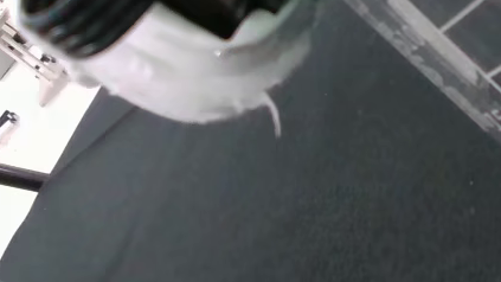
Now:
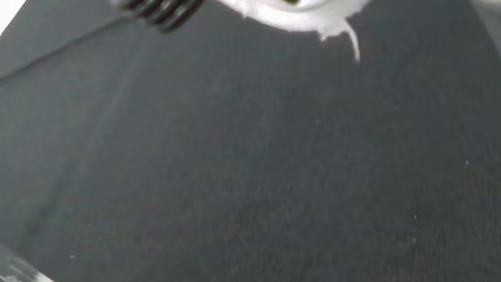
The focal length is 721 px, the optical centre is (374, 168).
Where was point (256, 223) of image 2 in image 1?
[304, 231]
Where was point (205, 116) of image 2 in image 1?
[254, 138]
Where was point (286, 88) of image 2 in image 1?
[329, 88]
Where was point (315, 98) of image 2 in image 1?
[358, 90]
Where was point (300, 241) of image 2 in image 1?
[349, 239]
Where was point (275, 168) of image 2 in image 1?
[321, 171]
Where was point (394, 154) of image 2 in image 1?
[444, 122]
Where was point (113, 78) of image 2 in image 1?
[174, 127]
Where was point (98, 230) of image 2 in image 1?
[158, 274]
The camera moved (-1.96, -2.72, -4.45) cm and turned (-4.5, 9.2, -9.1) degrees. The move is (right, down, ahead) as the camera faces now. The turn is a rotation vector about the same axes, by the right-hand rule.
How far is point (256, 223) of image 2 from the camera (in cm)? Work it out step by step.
Same point in image 1: (304, 231)
Lens distortion: small
With the camera's turn undone = (304, 231) rotated by (4.5, -9.2, 9.1) degrees = (180, 154)
Parallax in x = 180 - 256 = -76 px
Pixels from centre = 180 - 374 = -194 px
Depth = (focal length * move right - pixels from centre * move ahead) / parallax = (721 * (-1.96) - (-194) * (-4.45)) / (-76) = (-1413.16 - 863.3) / (-76) = -2276.46 / (-76) = 30.0 cm
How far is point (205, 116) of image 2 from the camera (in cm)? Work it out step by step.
Same point in image 1: (254, 138)
Lens distortion: small
With the camera's turn undone = (254, 138) rotated by (4.5, -9.2, 9.1) degrees = (141, 50)
Parallax in y = 50 - 116 = -66 px
Pixels from centre = 50 - 168 = -118 px
Depth = (focal length * move down - pixels from centre * move ahead) / parallax = (721 * (-2.72) - (-118) * (-4.45)) / (-66) = (-1961.12 - 525.1) / (-66) = -2486.22 / (-66) = 37.7 cm
